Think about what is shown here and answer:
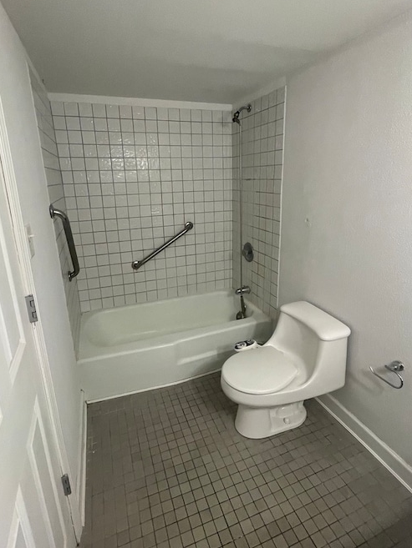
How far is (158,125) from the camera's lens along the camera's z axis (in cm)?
230

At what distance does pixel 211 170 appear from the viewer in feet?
8.43

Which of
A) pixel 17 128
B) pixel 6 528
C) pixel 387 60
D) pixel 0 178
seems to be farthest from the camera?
pixel 387 60

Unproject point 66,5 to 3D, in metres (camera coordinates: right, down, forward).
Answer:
(-0.49, -0.94, 0.96)

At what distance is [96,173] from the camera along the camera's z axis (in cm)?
225

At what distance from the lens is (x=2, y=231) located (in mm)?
752

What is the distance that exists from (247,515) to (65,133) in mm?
2498

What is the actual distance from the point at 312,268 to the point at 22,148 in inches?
62.5

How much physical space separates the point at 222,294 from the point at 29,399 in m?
2.14

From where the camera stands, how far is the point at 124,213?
242 cm

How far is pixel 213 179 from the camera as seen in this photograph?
260 centimetres

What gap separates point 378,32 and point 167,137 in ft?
5.17

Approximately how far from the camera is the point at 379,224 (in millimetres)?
1350

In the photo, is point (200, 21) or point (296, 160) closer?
point (200, 21)

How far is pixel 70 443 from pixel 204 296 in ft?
5.44

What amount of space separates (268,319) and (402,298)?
44.7 inches

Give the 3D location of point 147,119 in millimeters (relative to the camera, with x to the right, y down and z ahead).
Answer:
(-463, -1232, 2256)

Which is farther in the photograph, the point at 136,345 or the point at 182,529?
the point at 136,345

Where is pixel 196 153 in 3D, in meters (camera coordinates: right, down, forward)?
(-0.08, -1.05, 2.47)

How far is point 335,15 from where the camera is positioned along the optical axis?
108cm

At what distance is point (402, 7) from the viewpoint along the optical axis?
3.43 feet

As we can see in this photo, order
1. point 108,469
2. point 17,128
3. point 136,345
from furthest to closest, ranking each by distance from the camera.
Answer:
point 136,345 > point 108,469 > point 17,128

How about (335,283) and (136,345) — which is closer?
(335,283)
